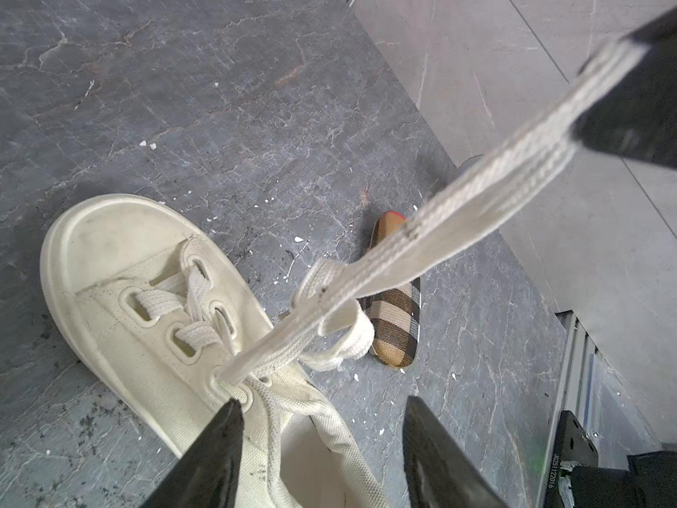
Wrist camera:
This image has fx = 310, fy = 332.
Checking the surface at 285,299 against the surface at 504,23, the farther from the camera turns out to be the surface at 504,23.
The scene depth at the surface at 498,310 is 46.3 cm.
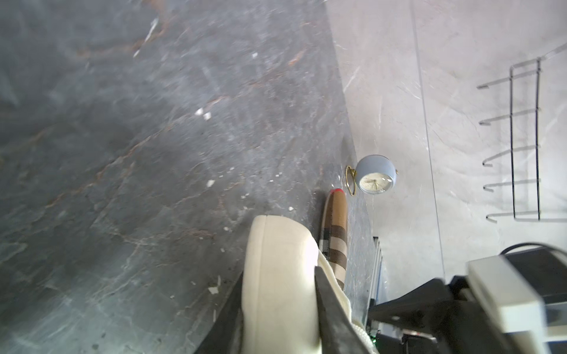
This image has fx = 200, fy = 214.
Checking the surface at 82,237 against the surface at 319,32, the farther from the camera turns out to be the surface at 319,32.
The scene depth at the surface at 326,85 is 42.6 cm.
